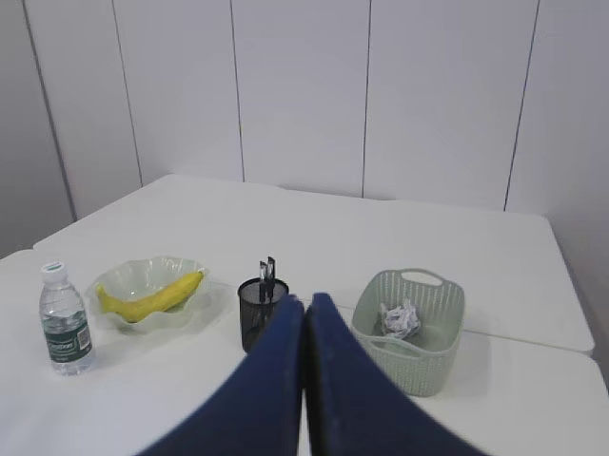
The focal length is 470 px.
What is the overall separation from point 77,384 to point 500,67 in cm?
109.3

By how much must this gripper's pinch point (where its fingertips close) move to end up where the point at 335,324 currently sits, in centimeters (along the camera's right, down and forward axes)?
(0.7, -0.1, -2.3)

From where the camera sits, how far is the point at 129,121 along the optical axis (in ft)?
5.209

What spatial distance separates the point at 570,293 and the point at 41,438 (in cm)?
92.2

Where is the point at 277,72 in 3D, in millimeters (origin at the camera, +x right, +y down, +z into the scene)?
(-82, -389, 1322)

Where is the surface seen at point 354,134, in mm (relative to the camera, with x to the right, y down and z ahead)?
(136, -215, 1323)

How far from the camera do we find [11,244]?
173.8 cm

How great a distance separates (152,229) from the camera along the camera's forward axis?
120.3 cm

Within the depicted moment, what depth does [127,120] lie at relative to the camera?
158.9 cm

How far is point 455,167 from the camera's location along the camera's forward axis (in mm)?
1271

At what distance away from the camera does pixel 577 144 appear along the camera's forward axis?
45.29 inches

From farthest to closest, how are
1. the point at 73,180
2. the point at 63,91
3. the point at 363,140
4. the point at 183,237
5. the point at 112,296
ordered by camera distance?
the point at 73,180, the point at 63,91, the point at 363,140, the point at 183,237, the point at 112,296

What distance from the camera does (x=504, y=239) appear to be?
1133 millimetres

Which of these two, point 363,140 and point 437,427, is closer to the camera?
point 437,427

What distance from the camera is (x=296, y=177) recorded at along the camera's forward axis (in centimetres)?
145.6

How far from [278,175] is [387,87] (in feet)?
1.450

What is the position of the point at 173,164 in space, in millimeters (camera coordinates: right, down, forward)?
(-456, -156, 1608)

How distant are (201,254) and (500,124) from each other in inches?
31.66

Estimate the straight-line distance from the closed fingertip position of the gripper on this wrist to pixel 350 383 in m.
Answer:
0.045

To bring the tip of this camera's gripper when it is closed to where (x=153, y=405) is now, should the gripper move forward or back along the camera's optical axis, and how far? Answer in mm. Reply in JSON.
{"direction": "forward", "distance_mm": 537}

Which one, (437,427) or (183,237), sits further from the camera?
(183,237)

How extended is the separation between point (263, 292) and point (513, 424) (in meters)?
0.404

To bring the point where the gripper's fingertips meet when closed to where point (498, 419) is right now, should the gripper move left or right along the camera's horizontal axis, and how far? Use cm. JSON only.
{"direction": "right", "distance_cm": 25.9}

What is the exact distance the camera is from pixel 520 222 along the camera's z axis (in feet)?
3.999

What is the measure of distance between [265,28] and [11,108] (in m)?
0.965

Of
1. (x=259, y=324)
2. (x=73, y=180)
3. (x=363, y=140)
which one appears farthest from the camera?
(x=73, y=180)

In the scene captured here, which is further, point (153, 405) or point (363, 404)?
point (153, 405)
